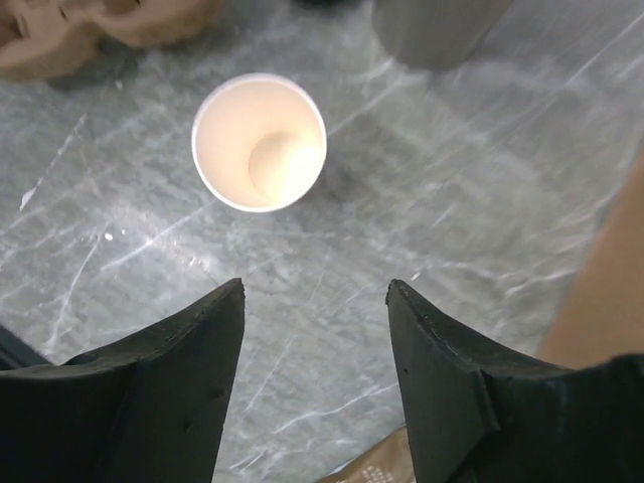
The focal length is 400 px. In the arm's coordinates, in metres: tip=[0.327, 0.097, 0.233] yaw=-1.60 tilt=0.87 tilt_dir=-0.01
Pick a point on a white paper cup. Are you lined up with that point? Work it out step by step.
White paper cup: pixel (258, 130)
Where the gripper would land if it went straight down: (331, 258)
Error right in the picture ≈ -0.062 m
Error up in the picture ≈ 0.111 m
Picture right, in the arm's axes = (cos(yaw), sin(yaw)) = (cos(-1.60), sin(-1.60)) = (-0.029, -1.000)
Picture up, in the arm's axes = (-sin(yaw), cos(yaw)) = (1.000, -0.029)
Move = error right × picture right + error up × picture up = -0.062 × (-0.029, -1.000) + 0.111 × (1.000, -0.029) = (0.113, 0.059) m
Goal = tip + move = (0.327, 0.097) + (0.113, 0.059) = (0.440, 0.156) m
Distance to move = √(0.113² + 0.059²) = 0.127 m
Lined up (within 0.02 m)? 0.127 ≥ 0.02, so no
